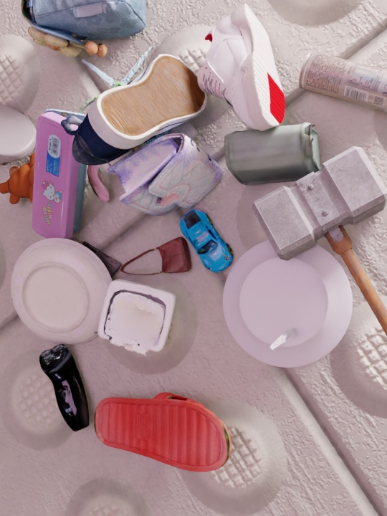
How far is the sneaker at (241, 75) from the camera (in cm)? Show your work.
Edge pixels: (239, 6), (271, 128)
Physical size across the view ~ 17.9 cm
Size in pixels = sqrt((271 - 239)**2 + (128 - 6)**2) = 126 px
Focal length ~ 660 px
Depth = focal length * physical size / size in pixels = 660 * 17.9 / 126 = 93.8 cm
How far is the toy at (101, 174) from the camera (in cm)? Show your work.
Edge pixels: (94, 194), (190, 121)
Physical size across the view ~ 18.7 cm
Size in pixels = sqrt((190 - 94)**2 + (194 - 121)**2) = 121 px
Depth = focal length * physical size / size in pixels = 660 * 18.7 / 121 = 102.0 cm
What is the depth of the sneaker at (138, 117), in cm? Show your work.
Edge pixels: (72, 142), (197, 76)
Physical size across the view ~ 20.2 cm
Size in pixels = sqrt((197 - 72)**2 + (142 - 76)**2) = 141 px
Depth = focal length * physical size / size in pixels = 660 * 20.2 / 141 = 94.6 cm
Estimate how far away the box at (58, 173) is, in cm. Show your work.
Edge pixels: (62, 110), (56, 237)
Physical size across the view ~ 20.0 cm
Size in pixels = sqrt((62 - 56)**2 + (237 - 110)**2) = 127 px
Depth = focal length * physical size / size in pixels = 660 * 20.0 / 127 = 103.9 cm
